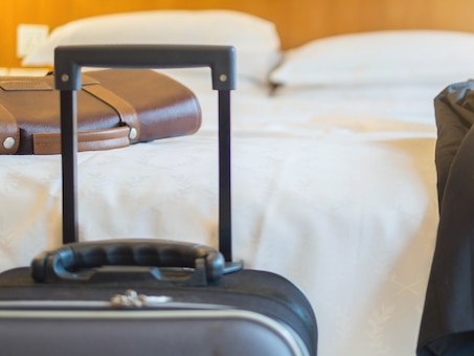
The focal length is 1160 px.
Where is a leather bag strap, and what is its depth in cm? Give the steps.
Position in the image: (83, 140)
Edge pixels: (34, 145), (129, 136)
Size in the image = √((129 − 34)² + (145 − 136)²) = 95 px
True size ≈ 14.6 cm
Depth = focal length × true size ÷ size in the image = 1160 × 14.6 ÷ 95 = 178.3 cm
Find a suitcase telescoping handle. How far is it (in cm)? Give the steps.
Position in the image: (70, 143)
Edge pixels: (106, 263), (162, 45)
Size in the image = √((162 − 106)² + (263 − 45)²) = 225 px
True size ≈ 29.5 cm
Depth = focal length × true size ÷ size in the image = 1160 × 29.5 ÷ 225 = 152.1 cm
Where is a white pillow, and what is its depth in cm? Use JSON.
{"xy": [400, 58], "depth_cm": 294.7}
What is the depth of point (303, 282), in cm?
157.5
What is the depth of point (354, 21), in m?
3.388
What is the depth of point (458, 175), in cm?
152.6
